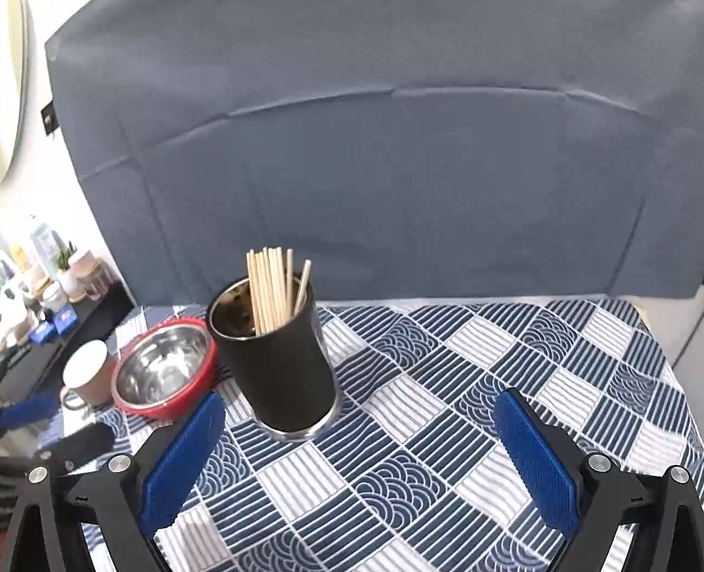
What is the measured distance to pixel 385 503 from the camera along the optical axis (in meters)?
0.282

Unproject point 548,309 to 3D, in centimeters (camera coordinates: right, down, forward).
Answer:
(29.8, 3.3, 44.9)

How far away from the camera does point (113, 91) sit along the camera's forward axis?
0.358 m

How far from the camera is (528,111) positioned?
0.318 m

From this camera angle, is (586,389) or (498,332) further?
(498,332)

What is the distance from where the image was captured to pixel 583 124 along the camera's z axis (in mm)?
307

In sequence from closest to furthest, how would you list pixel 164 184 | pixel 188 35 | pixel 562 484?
pixel 562 484 → pixel 188 35 → pixel 164 184

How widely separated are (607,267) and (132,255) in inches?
33.17

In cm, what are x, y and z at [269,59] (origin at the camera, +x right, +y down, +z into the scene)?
(-9.8, -27.2, 32.8)

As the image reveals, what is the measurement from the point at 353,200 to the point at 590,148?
324mm

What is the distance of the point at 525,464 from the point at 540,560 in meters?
0.257

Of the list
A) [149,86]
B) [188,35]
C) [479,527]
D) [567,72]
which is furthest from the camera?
[149,86]

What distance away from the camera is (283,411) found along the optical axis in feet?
1.090

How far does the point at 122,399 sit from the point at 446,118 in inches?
21.37

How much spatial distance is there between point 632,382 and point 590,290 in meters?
0.176

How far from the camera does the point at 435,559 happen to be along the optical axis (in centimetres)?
22.5

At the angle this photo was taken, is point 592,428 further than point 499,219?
No

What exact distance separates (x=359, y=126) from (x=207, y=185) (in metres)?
0.234

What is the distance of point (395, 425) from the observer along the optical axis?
1.173 feet

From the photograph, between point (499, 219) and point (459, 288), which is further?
point (459, 288)

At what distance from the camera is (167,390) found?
42.3 cm

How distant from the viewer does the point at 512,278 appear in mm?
466

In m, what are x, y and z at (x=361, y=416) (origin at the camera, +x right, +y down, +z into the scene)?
(0.011, 0.152, 0.372)
